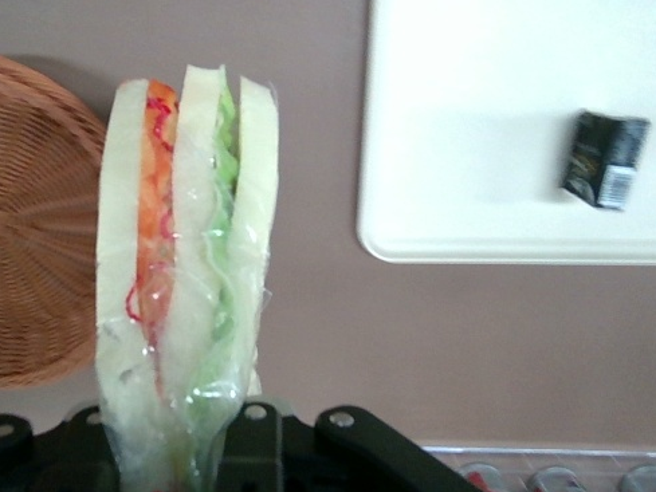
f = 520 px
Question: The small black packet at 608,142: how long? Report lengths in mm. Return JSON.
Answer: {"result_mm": 68}

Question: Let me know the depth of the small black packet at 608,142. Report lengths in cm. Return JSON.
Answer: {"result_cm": 40.3}

